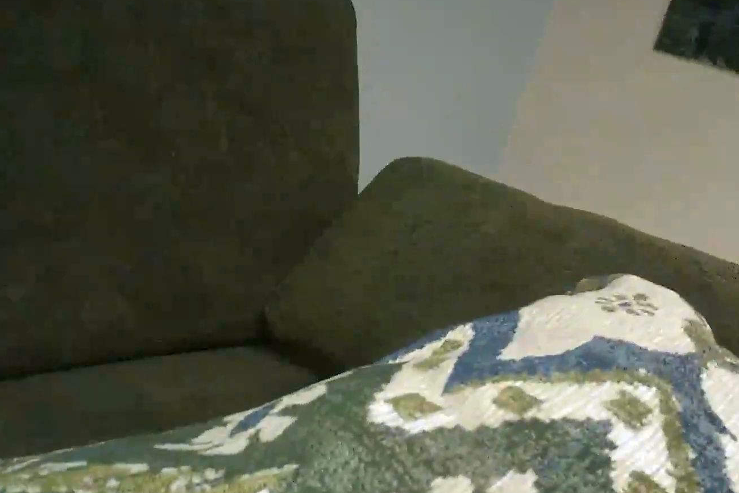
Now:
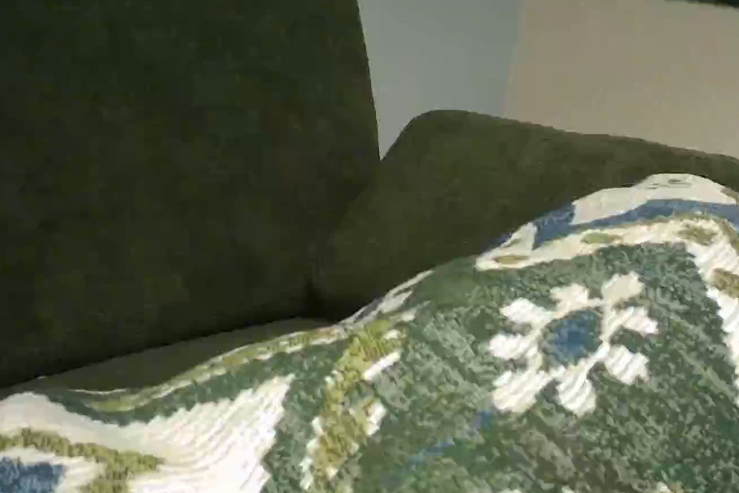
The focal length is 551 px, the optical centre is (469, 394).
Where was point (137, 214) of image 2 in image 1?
[88, 233]
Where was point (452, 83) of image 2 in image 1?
[456, 116]
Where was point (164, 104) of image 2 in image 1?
[131, 124]
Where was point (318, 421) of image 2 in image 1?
out of view
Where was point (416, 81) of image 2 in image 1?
[418, 113]
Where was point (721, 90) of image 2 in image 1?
[720, 158]
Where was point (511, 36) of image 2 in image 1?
[522, 76]
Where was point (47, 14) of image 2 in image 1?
[23, 23]
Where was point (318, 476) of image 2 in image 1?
out of view
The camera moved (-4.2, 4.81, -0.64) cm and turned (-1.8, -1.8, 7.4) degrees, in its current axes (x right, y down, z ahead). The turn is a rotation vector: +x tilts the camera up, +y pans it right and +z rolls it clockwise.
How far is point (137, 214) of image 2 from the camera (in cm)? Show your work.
Same point in image 1: (88, 233)
Lens distortion: too large to triangulate
Estimated depth ≈ 45.8 cm
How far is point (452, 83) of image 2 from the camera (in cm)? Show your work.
Same point in image 1: (456, 116)
Lens distortion: too large to triangulate
Estimated depth ≈ 138.2 cm
